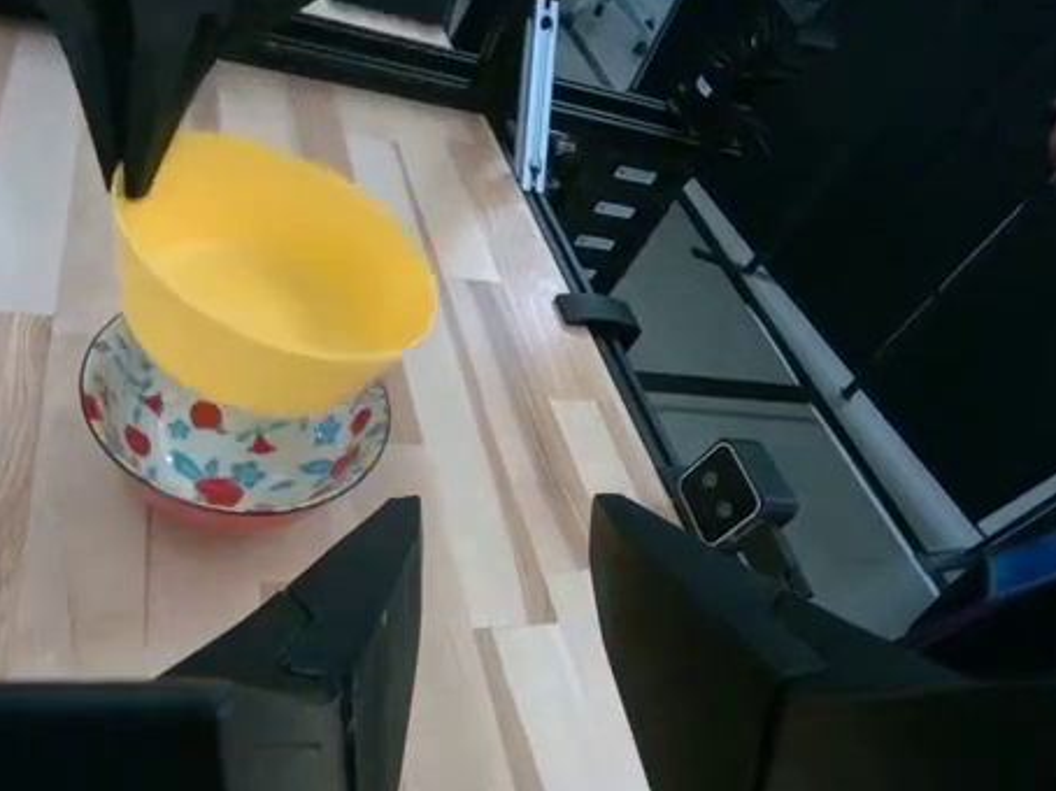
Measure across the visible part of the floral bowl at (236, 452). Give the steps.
True size ≈ 11.1 cm
Opposite edges: (81, 393), (374, 467)
Size in the image = sqrt((374 - 81)^2 + (467 - 393)^2) = 302 px
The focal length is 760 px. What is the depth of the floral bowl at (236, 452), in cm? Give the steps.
Depth = focal length * true size / size in the image = 760 * 11.1 / 302 = 27.9 cm
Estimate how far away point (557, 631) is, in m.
0.342
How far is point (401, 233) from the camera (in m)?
0.286
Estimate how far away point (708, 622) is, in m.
0.071
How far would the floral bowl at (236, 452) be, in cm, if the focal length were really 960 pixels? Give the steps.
Depth = focal length * true size / size in the image = 960 * 11.1 / 302 = 35.3 cm
